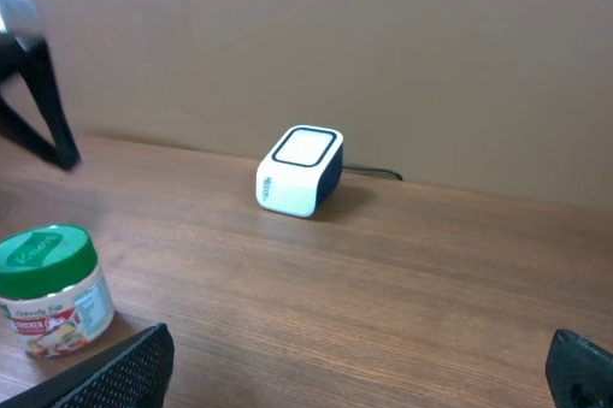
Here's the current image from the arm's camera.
### If I wanted my jaws lined up with the green-lidded jar, how far would I slide sideways in cm?
22 cm left, approximately.

### Is the tool tip left of the white barcode scanner? Reply YES or NO.
NO.

### In the direction the gripper is pointing, how far off is the green-lidded jar in cm?
Approx. 16 cm.

### how far ahead along the gripper direction is the white barcode scanner
Report lengths in cm.
About 41 cm, forward only.

